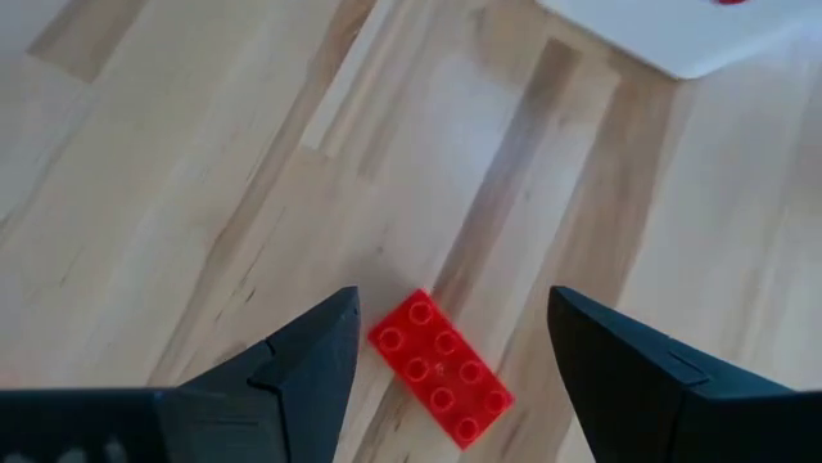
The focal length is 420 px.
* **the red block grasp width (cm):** 3.1
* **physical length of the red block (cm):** 6.3
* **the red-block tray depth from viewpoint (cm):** 19.7
